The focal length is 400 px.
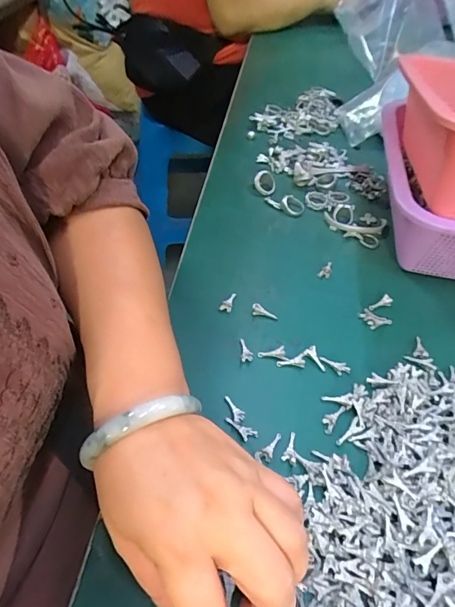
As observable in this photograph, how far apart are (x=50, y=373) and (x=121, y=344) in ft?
0.128

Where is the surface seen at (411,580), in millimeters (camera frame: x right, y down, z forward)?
(98, 148, 215)

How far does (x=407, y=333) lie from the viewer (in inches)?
13.27

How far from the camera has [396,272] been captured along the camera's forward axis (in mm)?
379

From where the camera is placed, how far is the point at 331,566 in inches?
8.68

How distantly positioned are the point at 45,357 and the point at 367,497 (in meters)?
0.203

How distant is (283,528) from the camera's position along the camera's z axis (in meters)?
0.182

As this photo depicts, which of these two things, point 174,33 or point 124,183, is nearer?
point 124,183

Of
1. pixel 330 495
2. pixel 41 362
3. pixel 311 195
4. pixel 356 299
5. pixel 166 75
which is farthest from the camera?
pixel 166 75

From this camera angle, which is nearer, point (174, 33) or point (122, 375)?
point (122, 375)

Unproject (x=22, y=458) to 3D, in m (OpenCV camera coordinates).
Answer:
(-0.101, 0.077, 0.199)

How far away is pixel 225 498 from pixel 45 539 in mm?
169

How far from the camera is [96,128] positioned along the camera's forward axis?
10.74 inches

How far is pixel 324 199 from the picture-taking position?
1.432ft

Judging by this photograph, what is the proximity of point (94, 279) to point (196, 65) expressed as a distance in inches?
28.96

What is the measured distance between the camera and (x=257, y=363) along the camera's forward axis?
30.9cm

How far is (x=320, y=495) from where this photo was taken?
0.247 m

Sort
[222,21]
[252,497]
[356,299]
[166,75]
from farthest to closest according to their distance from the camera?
[166,75]
[222,21]
[356,299]
[252,497]

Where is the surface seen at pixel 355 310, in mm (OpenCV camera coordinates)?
(110, 6, 344)

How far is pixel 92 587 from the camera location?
0.699ft

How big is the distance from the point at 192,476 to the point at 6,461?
87mm

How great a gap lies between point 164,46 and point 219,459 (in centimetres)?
86.7

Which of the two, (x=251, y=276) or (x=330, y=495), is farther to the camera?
(x=251, y=276)
